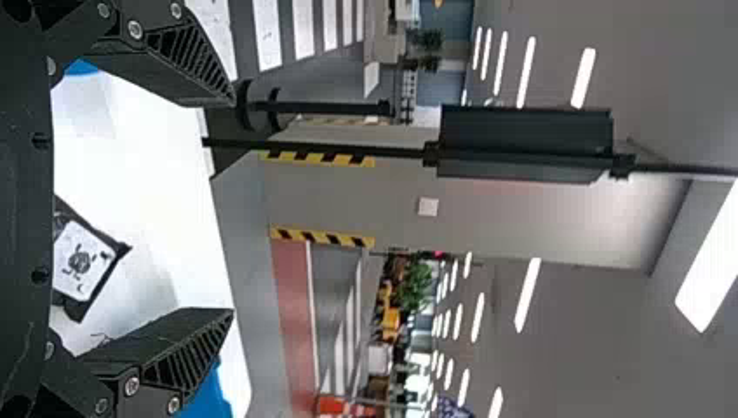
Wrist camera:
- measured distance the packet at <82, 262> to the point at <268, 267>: 2.69 m.
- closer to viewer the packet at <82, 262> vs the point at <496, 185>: The packet at <82, 262>.
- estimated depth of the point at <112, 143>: 0.42 m.
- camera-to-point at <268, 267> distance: 2.96 m.
